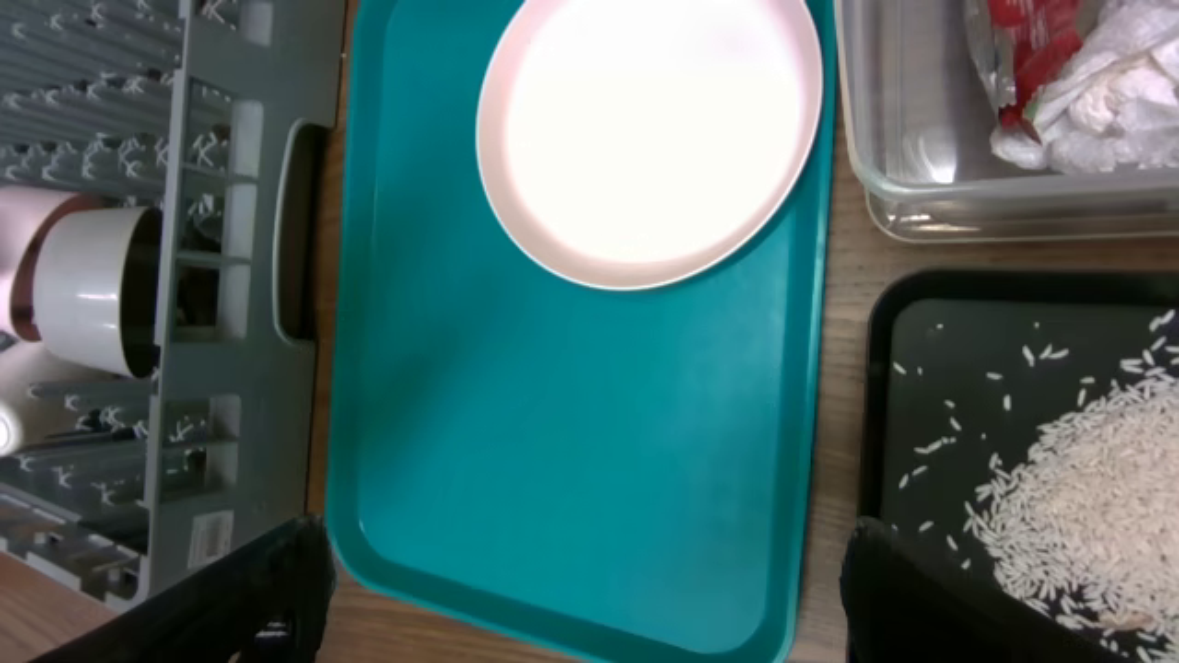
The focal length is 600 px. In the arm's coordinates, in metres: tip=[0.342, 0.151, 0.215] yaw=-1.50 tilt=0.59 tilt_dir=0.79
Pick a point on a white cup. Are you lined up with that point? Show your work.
White cup: at (96, 279)
Spot straight below the gripper: (766, 404)
Offset right in the image ≈ -0.374 m
Offset up in the image ≈ 0.066 m
Image right, in the arm's axes = (cos(yaw), sin(yaw)) = (cos(-1.50), sin(-1.50)) = (0.071, -0.997)
Image up, in the arm's axes = (-sin(yaw), cos(yaw)) = (0.997, 0.071)
Move = offset right * image right + offset up * image up = -0.374 * (0.071, -0.997) + 0.066 * (0.997, 0.071) = (0.039, 0.378) m
Target = tip + move = (0.342, 0.151) + (0.039, 0.378) = (0.381, 0.529) m
Length of the move = sqrt(0.039^2 + 0.378^2) = 0.380 m
Lined up (within 0.02 m)? 0.380 >= 0.02, so no
